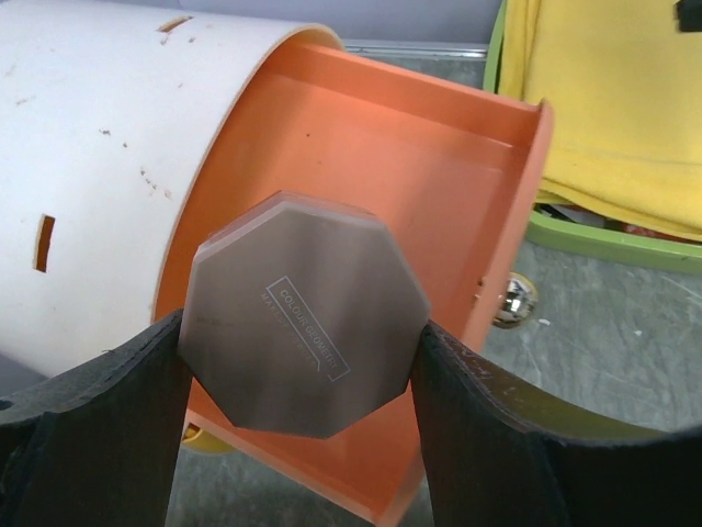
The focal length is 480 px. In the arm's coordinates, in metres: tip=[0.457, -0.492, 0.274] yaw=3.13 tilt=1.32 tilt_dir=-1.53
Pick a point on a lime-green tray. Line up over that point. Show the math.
Lime-green tray: pixel (666, 255)
Going straight down, the gripper lands at: (305, 322)
Gap right in the picture ≈ 0.201 m
Gap up in the picture ≈ 0.091 m
Picture right, in the arm's axes = (cos(yaw), sin(yaw)) = (cos(3.13), sin(3.13)) = (-1.000, 0.012)
Picture up, in the arm's axes = (-sin(yaw), cos(yaw)) = (-0.012, -1.000)
Move = gap right * picture right + gap up * picture up = 0.201 * (-1.000, 0.012) + 0.091 * (-0.012, -1.000) = (-0.202, -0.089) m
Goal = tip + move = (0.457, -0.492) + (-0.202, -0.089) = (0.255, -0.581) m
Length of the move = sqrt((-0.202)^2 + (-0.089)^2) = 0.221 m
Already lined up (within 0.02 m)? 0.221 >= 0.02, so no
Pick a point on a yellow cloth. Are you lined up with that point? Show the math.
Yellow cloth: pixel (669, 154)
Going straight down, the gripper lands at: (305, 322)
Gap right in the picture ≈ 0.204 m
Gap up in the picture ≈ 0.148 m
Picture right, in the arm's axes = (cos(yaw), sin(yaw)) = (cos(3.13), sin(3.13)) = (-1.000, 0.012)
Picture up, in the arm's axes = (-sin(yaw), cos(yaw)) = (-0.012, -1.000)
Move = gap right * picture right + gap up * picture up = 0.204 * (-1.000, 0.012) + 0.148 * (-0.012, -1.000) = (-0.206, -0.146) m
Goal = tip + move = (0.457, -0.492) + (-0.206, -0.146) = (0.251, -0.638) m
Length of the move = sqrt((-0.206)^2 + (-0.146)^2) = 0.252 m
Lined up (within 0.02 m)? 0.252 >= 0.02, so no
